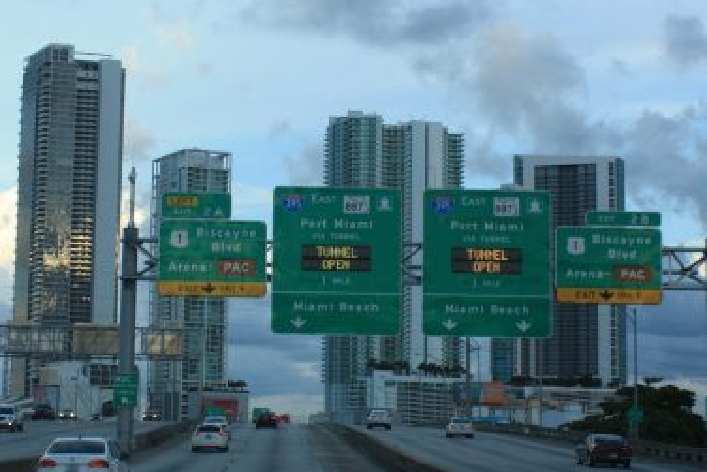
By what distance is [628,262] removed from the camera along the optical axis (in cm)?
4859

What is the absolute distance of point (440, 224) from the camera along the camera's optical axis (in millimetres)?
46995

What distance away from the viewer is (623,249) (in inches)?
1910

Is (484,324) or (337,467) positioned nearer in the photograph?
(484,324)

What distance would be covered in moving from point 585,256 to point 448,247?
5.13m

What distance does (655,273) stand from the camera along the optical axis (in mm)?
48854

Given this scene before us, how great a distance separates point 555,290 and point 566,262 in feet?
3.99

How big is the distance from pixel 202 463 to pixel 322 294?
13768 millimetres

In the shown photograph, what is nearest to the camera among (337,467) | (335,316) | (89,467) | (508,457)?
(89,467)

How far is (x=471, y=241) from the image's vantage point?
1843 inches

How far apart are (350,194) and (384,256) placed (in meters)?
2.51

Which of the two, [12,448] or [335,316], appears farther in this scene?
[12,448]

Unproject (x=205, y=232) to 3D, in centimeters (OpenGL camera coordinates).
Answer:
(-520, 13, -4774)

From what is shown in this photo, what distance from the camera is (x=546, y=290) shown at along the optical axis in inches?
1845

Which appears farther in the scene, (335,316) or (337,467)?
(337,467)

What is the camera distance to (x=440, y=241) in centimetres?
4685

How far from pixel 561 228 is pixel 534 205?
1350 millimetres

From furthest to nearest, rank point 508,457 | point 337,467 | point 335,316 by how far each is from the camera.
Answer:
point 508,457
point 337,467
point 335,316

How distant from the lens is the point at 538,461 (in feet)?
221

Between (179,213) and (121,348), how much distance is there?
305 inches

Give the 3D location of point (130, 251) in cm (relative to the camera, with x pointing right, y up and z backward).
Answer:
(-826, -56, -5020)

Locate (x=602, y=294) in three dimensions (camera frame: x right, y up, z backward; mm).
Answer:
(8764, -2052, -48352)

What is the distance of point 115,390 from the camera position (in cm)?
5487
